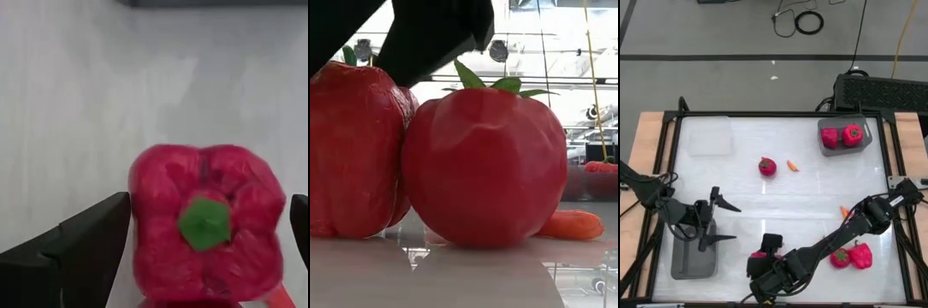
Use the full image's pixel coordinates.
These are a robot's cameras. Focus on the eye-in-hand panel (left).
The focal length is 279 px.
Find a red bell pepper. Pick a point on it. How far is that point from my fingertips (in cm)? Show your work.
Where the fingertips would meet: pixel (214, 202), depth ≈ 10.9 cm
Red bell pepper: pixel (208, 222), depth ≈ 8.9 cm
Forward = object depth − fingertip depth = 8.9 − 10.9 = -2.0 cm
Right of the fingertips ≈ -0.4 cm
Down from the fingertips ≈ 0.3 cm
Straight-line distance = √(forward² + right² + down²) = √((-2.0)² + (-0.4)² + 0.3²) = 2.1 cm
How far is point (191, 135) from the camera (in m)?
0.179
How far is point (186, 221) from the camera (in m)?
0.091
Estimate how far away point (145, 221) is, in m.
0.094
